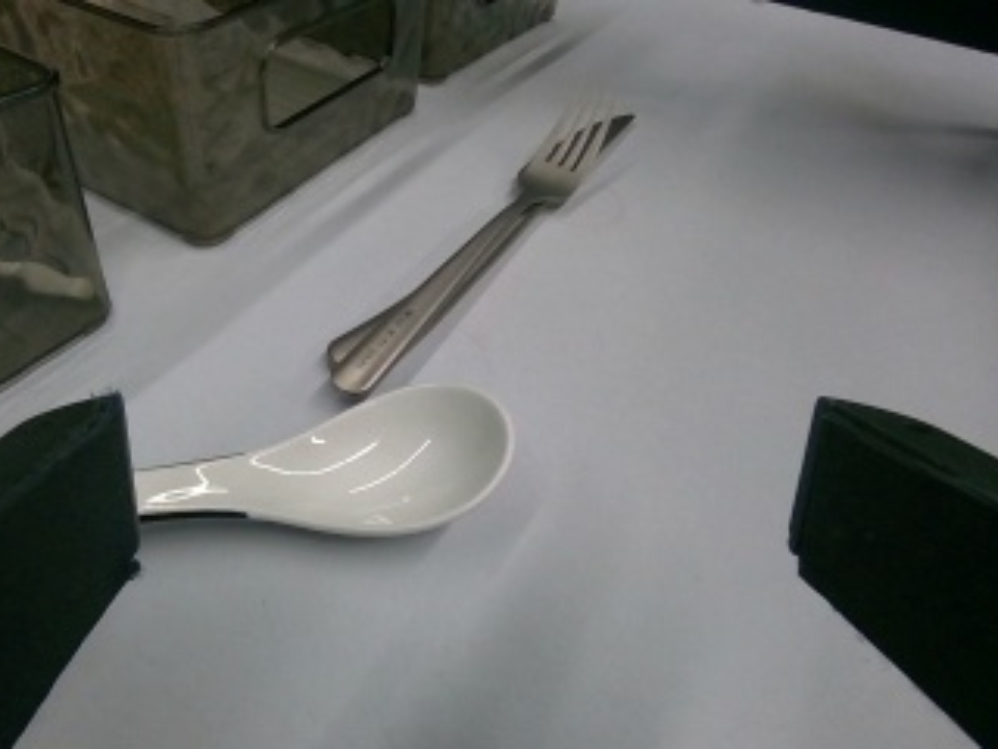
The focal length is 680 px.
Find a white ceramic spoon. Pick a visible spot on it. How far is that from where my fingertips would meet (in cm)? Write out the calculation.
Where the fingertips would meet: pixel (460, 419), depth ≈ 11.4 cm
White ceramic spoon: pixel (357, 463), depth ≈ 18.9 cm
Forward = object depth - fingertip depth = 18.9 - 11.4 = 7.5 cm
Right of the fingertips ≈ -2.2 cm
Down from the fingertips ≈ 1.7 cm
Total distance = sqrt(forward^2 + right^2 + down^2) = sqrt(7.5^2 + (-2.2)^2 + 1.7^2) = 8.0 cm
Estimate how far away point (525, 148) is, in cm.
31.7
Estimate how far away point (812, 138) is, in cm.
34.9
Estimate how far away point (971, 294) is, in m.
0.269
